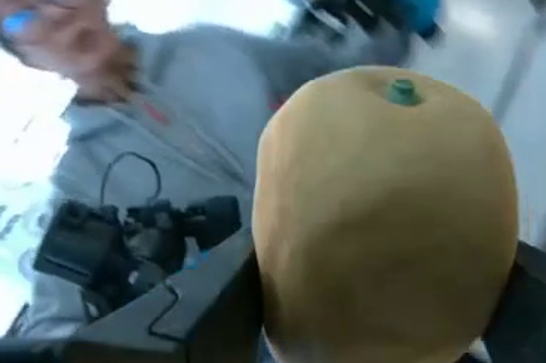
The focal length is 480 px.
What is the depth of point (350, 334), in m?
0.083
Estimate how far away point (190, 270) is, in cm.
8.0
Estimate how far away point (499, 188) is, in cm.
7.9
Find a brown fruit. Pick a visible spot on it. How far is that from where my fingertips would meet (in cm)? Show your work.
Where the fingertips would meet: at (363, 242), depth ≈ 10.9 cm
Brown fruit: at (382, 246), depth ≈ 7.7 cm
Ahead = object depth − fingertip depth = 7.7 − 10.9 = -3.2 cm
Right of the fingertips ≈ 0.0 cm
Down from the fingertips ≈ -0.5 cm
Distance = √(ahead² + right² + down²) = √((-3.2)² + 0.0² + (-0.5)²) = 3.2 cm
